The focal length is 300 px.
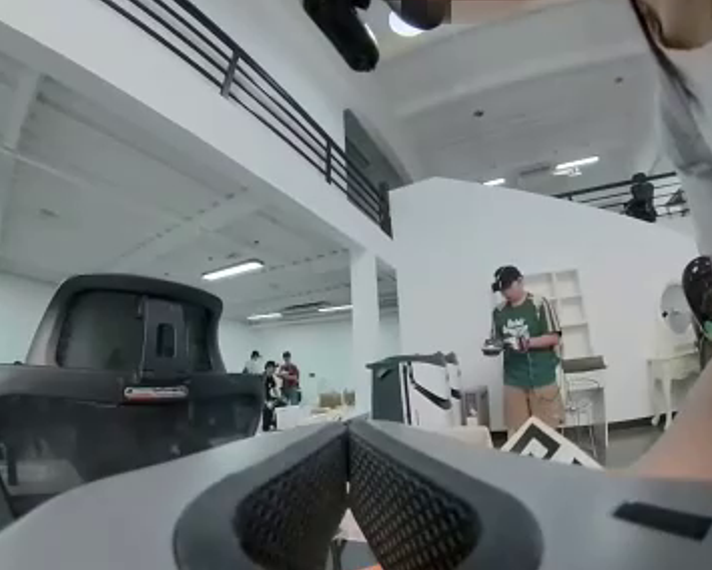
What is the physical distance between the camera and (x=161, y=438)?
1.309 feet

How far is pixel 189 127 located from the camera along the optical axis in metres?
1.525

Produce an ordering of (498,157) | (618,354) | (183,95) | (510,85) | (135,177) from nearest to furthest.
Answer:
(183,95) < (135,177) < (618,354) < (510,85) < (498,157)

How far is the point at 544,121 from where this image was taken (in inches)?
158.49

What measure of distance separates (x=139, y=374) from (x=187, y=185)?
2.518 m

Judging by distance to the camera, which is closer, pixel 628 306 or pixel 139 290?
pixel 139 290

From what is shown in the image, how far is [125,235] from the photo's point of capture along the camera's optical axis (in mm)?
2953

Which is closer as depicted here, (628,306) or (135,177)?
(135,177)

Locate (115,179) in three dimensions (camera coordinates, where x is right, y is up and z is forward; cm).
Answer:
(-203.1, 89.4, 207.8)

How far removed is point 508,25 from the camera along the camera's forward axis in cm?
277.0

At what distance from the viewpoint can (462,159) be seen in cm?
495.7

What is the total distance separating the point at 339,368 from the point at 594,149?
5845mm

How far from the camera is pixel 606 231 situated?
287.0 cm

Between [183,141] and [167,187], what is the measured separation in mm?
967

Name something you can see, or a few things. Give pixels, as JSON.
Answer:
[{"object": "railed gallery", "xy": [139, 7]}]

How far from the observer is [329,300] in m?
5.308

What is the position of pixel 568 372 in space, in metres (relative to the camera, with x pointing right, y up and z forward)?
(2.243, -0.921, 2.783)

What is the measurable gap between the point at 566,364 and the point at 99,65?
172.01 inches
